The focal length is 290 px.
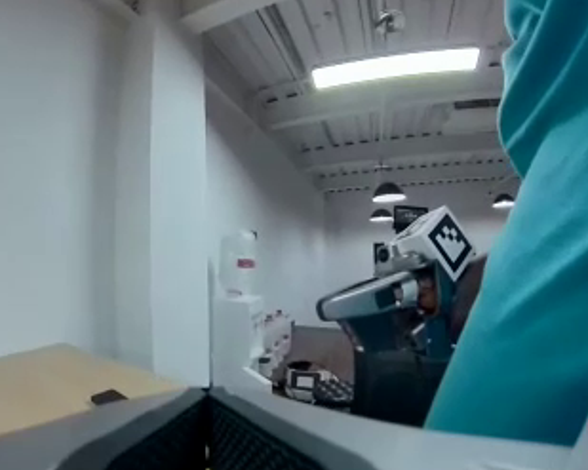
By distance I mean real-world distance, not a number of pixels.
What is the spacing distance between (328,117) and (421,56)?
4.838 feet

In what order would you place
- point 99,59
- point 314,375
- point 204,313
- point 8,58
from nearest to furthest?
point 8,58 → point 99,59 → point 204,313 → point 314,375

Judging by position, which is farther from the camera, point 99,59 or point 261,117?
point 261,117

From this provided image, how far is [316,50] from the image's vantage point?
2.418 m

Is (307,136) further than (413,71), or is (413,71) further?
(307,136)

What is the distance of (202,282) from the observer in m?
1.565

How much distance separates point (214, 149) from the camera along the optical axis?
220.8cm

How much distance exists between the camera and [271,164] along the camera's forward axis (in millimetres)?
3526

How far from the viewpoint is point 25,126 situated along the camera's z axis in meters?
0.754

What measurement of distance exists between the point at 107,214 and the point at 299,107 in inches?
99.74

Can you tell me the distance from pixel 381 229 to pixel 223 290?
418.4 cm

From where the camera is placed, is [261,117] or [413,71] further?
[261,117]

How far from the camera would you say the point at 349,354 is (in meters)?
3.300

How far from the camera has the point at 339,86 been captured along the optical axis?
3021 millimetres

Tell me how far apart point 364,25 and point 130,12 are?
177.0cm

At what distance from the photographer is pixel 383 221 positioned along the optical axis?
5.476 meters

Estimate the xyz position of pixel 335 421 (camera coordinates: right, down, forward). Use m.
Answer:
(0.015, 0.055, 0.080)

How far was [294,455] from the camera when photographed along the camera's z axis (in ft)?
0.224

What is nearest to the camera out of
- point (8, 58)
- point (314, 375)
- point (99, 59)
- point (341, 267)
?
point (8, 58)

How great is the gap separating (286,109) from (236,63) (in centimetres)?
84.1

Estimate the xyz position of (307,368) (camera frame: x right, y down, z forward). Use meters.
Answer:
(0.151, 1.082, 2.301)

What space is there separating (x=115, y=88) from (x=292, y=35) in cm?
160.3

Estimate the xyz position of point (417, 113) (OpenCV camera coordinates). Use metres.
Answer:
(1.667, -1.556, 3.771)
